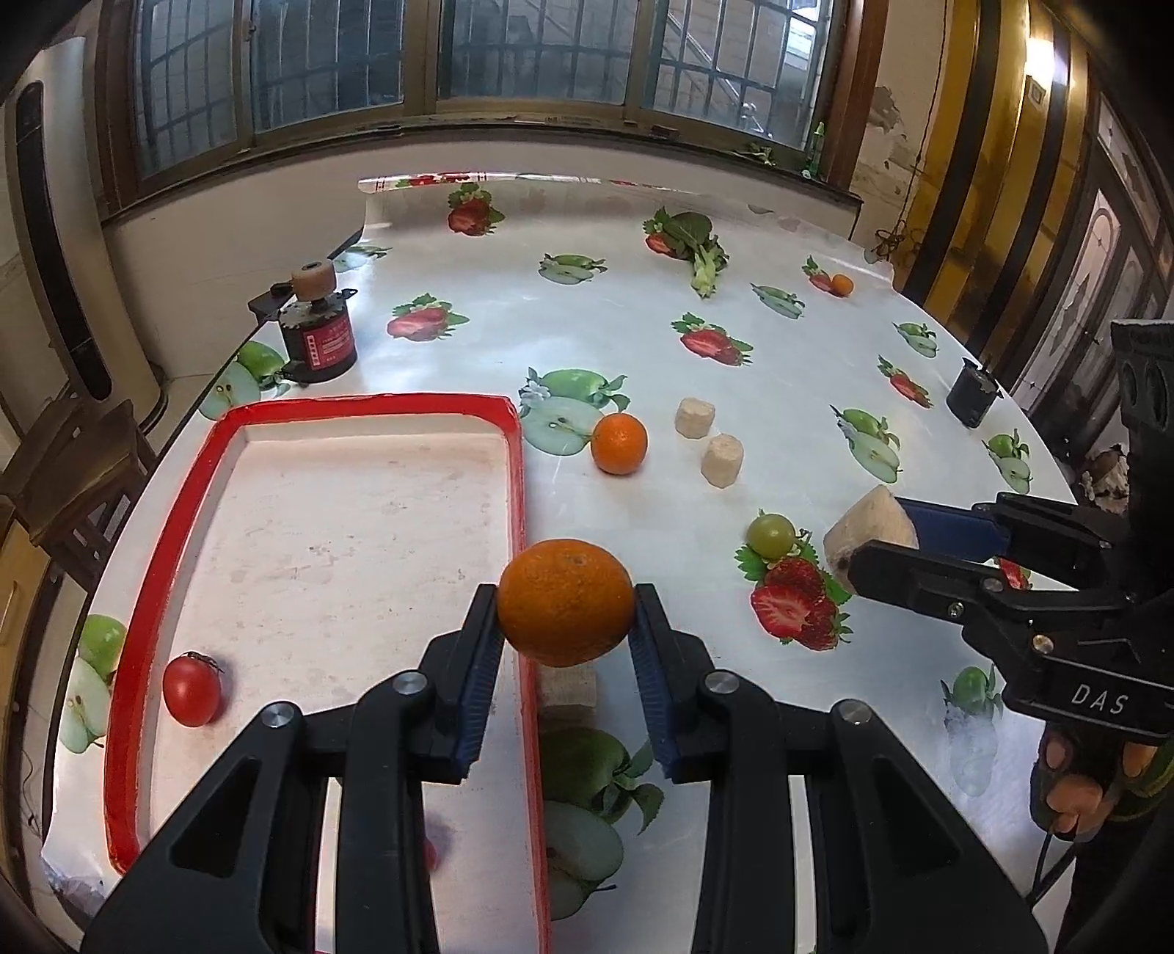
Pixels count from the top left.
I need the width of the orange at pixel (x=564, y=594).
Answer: 0.035 m
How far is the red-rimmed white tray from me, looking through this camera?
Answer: 0.227 m
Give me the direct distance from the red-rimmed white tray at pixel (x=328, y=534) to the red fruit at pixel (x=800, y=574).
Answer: 0.275 m
